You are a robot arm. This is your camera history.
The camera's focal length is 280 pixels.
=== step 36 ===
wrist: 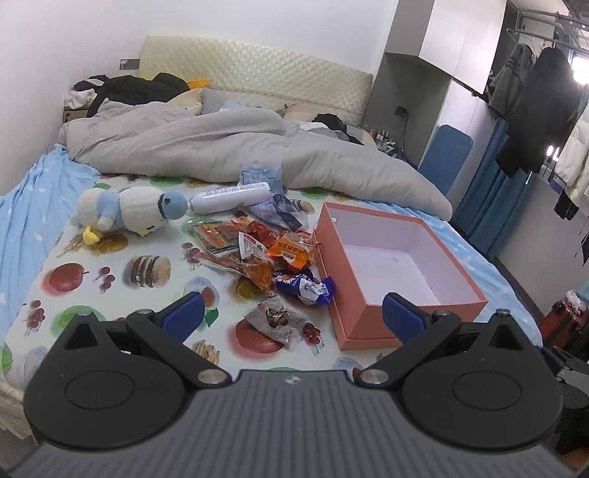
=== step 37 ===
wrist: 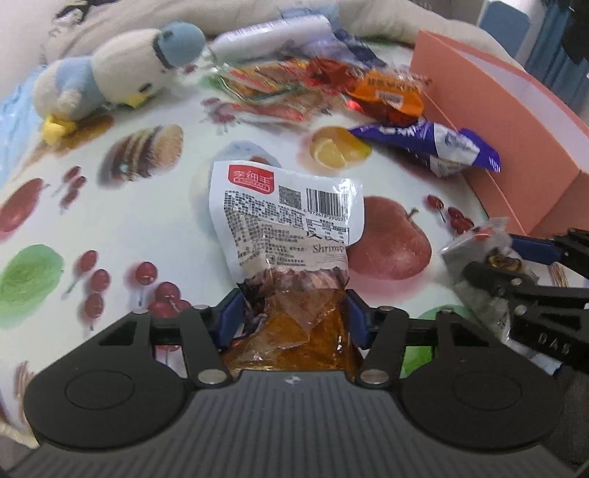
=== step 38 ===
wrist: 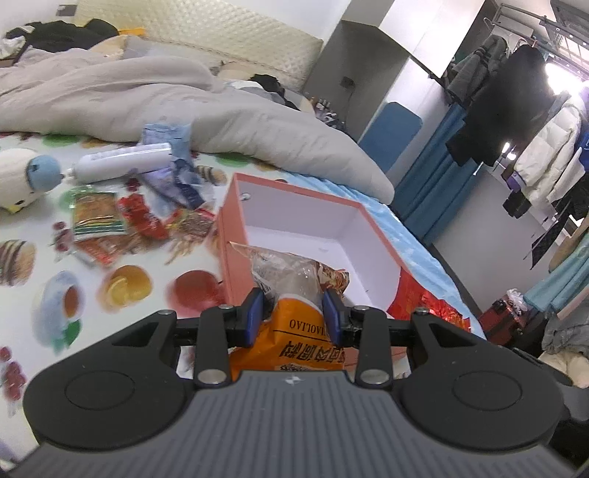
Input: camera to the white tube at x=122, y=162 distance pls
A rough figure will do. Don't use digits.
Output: forty-six centimetres
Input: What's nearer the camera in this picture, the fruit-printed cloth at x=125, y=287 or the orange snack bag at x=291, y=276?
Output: the orange snack bag
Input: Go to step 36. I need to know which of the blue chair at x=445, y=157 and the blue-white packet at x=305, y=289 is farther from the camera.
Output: the blue chair
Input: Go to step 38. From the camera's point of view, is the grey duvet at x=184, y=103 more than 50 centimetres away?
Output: yep
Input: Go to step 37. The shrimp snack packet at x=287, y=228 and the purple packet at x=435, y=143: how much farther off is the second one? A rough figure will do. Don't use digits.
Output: eight centimetres
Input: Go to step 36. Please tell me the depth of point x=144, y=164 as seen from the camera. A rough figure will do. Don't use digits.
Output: seventy-six centimetres
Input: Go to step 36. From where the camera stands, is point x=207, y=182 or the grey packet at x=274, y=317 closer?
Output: the grey packet at x=274, y=317
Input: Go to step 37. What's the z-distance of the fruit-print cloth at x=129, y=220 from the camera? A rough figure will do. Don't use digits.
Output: twenty-one centimetres
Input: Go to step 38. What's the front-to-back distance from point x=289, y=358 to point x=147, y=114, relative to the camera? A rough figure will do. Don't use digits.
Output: forty-seven centimetres
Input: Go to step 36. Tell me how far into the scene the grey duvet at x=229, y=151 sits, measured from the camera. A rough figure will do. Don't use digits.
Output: eighty-six centimetres
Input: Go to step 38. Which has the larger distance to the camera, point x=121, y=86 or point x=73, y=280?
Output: point x=121, y=86
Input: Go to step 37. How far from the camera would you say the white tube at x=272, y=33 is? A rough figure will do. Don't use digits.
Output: thirty-eight centimetres
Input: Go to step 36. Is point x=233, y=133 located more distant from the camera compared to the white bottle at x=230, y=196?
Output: yep
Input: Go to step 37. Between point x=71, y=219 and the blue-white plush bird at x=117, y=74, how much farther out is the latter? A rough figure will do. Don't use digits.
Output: five centimetres
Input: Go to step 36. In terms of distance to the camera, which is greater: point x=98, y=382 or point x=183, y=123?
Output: point x=183, y=123
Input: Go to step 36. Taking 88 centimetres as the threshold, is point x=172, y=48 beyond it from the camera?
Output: yep
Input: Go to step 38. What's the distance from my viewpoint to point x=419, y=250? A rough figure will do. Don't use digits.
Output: eighty-seven centimetres
